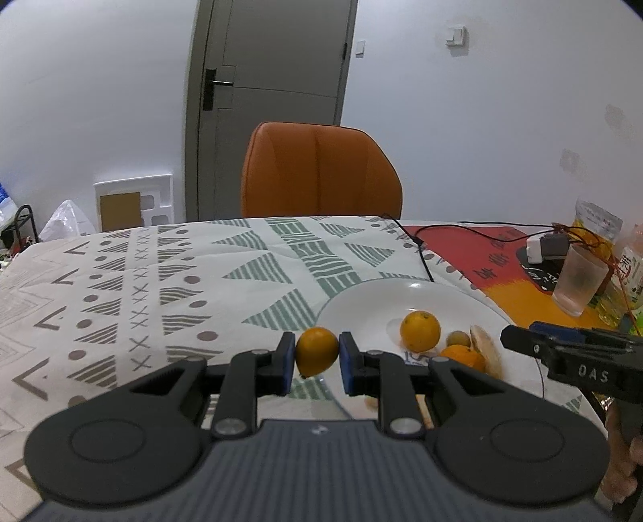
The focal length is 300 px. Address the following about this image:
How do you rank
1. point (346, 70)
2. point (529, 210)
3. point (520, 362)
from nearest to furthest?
1. point (520, 362)
2. point (529, 210)
3. point (346, 70)

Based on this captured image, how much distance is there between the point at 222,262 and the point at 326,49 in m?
1.598

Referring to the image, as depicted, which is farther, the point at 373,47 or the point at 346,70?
the point at 346,70

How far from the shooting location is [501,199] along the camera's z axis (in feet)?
2.622

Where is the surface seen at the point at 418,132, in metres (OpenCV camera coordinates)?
(0.409, -0.556, 1.089)

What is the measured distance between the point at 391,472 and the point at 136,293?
0.311 meters

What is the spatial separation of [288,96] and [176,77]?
62.3 cm

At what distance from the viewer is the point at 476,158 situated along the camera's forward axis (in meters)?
0.859

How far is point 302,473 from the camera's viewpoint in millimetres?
46

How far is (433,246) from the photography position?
50.8cm

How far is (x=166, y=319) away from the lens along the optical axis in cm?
25.1

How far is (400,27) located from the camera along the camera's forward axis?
100.9 cm

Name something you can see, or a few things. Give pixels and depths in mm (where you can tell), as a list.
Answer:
- white cloth [161, 289]: 289 mm
- glossy white plate [362, 299]: 276 mm
- small tan-brown round fruit [459, 339]
- pale peeled fruit [486, 349]: 223 mm
- ribbed frosted glass [579, 279]

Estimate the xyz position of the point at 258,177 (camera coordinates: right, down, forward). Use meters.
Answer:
(-0.134, -0.200, 0.631)

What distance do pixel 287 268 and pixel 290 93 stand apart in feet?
4.722

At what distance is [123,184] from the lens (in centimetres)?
127.8

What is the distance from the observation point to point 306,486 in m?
0.043

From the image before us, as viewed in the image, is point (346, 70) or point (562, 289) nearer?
point (562, 289)
